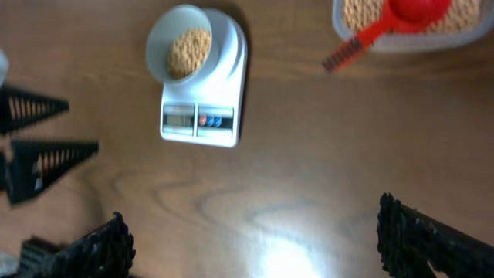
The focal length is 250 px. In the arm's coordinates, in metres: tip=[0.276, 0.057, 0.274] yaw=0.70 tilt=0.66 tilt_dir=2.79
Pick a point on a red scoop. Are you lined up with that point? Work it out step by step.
Red scoop: pixel (409, 15)
Going straight down, the gripper lands at: (317, 187)
Gap right in the picture ≈ 0.115 m
Gap up in the picture ≈ 0.200 m
Picture right, in the arm's axes = (cos(yaw), sin(yaw)) = (cos(0.70), sin(0.70)) = (0.765, 0.644)
Picture up, in the arm's axes = (-sin(yaw), cos(yaw)) = (-0.644, 0.765)
Move = gap right × picture right + gap up × picture up = 0.115 × (0.765, 0.644) + 0.200 × (-0.644, 0.765) = (-0.041, 0.227) m
New position = tip + move = (0.276, 0.057) + (-0.041, 0.227) = (0.235, 0.284) m
Distance to move = √((-0.041)² + 0.227²) = 0.231 m
Lined up (within 0.02 m)? 0.231 ≥ 0.02, so no
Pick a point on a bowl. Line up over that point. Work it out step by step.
Bowl: pixel (186, 18)
Going straight down, the gripper lands at: (317, 187)
Gap right in the picture ≈ -0.179 m
Gap up in the picture ≈ 0.256 m
Picture right, in the arm's axes = (cos(yaw), sin(yaw)) = (cos(0.70), sin(0.70)) = (0.765, 0.644)
Picture up, in the arm's axes = (-sin(yaw), cos(yaw)) = (-0.644, 0.765)
Move = gap right × picture right + gap up × picture up = -0.179 × (0.765, 0.644) + 0.256 × (-0.644, 0.765) = (-0.302, 0.081) m
New position = tip + move = (0.276, 0.057) + (-0.302, 0.081) = (-0.026, 0.138) m
Distance to move = √((-0.302)² + 0.081²) = 0.313 m
Already lined up (within 0.02 m)? 0.313 ≥ 0.02, so no
